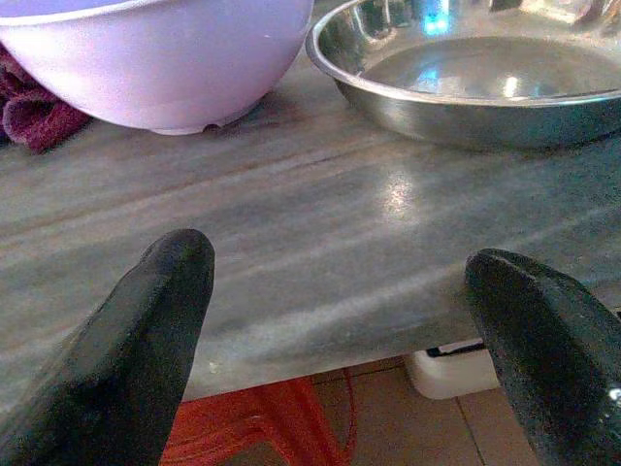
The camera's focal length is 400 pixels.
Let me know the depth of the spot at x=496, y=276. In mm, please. 88
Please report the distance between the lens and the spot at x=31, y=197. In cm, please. 16.5
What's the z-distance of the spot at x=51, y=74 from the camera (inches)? 5.7
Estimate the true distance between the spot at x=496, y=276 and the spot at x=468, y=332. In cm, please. 1.7
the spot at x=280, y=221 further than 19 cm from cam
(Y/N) N
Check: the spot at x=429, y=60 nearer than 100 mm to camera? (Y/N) N
